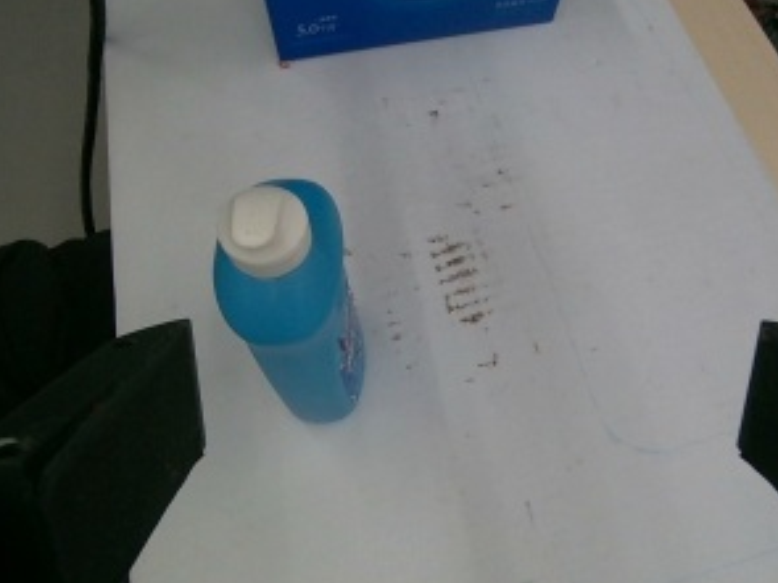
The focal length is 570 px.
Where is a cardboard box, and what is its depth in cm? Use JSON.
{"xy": [320, 22], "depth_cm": 45.0}
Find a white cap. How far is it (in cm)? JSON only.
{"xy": [262, 230], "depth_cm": 19.4}
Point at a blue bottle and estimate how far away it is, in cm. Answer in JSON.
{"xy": [283, 291], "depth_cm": 21.6}
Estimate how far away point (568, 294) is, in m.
0.405
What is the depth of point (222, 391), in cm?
37.2
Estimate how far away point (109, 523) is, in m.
0.067
